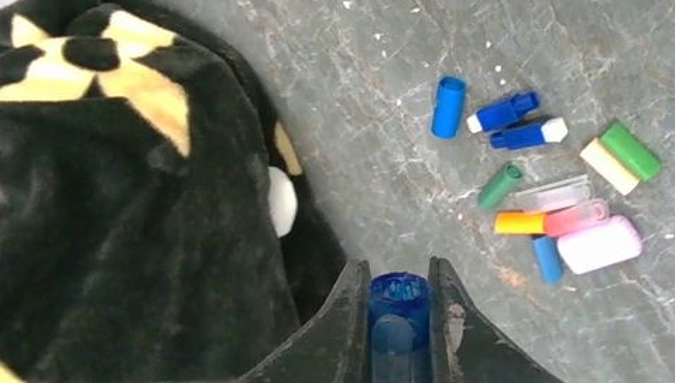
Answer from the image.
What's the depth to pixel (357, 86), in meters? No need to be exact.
0.38 meters.

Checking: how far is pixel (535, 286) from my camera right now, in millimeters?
361 millimeters.

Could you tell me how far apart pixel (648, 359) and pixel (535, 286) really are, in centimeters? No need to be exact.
8 centimeters.

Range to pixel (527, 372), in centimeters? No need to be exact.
8 centimeters.

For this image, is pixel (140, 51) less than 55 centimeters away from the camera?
Yes.

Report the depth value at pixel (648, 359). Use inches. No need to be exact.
13 inches.

